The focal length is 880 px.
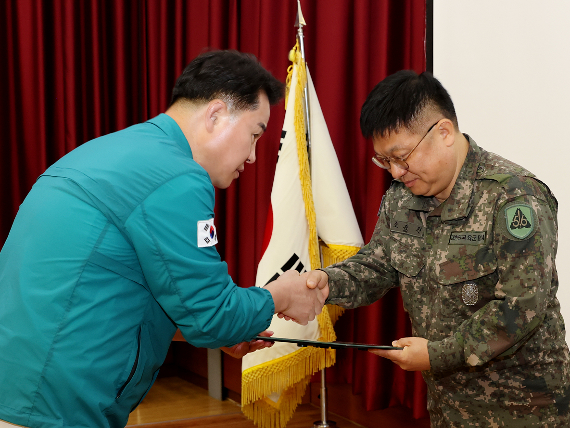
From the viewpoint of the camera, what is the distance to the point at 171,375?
5809 millimetres

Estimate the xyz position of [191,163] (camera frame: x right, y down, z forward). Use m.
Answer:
(-0.17, -0.09, 1.69)

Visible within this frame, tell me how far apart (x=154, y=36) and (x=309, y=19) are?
157cm

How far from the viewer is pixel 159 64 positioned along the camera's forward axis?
5598 mm

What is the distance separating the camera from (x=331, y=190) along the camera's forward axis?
3.82 m

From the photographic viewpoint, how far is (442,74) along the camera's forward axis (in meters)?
3.55

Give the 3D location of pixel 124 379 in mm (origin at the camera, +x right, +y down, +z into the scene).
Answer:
(-295, 307, 1658)

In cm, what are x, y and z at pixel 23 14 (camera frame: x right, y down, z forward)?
(-149, -114, 535)

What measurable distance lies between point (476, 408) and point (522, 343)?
184 millimetres

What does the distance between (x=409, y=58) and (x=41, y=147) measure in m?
2.55

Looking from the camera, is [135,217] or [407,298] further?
[407,298]

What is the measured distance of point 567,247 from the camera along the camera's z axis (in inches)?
115

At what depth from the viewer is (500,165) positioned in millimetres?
1919

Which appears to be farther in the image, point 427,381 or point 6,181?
point 6,181

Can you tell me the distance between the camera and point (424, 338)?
6.37 ft

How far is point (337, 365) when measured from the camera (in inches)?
166

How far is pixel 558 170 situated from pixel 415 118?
1.22 metres

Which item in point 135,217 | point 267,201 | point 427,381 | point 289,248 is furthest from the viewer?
point 267,201

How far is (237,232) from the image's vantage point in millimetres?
5122

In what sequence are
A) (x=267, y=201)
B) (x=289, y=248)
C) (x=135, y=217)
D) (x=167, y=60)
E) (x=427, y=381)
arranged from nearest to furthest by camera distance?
(x=135, y=217)
(x=427, y=381)
(x=289, y=248)
(x=267, y=201)
(x=167, y=60)

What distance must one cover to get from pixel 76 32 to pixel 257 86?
401 centimetres

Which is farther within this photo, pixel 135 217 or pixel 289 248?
pixel 289 248

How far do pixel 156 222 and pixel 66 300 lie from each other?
0.21 metres
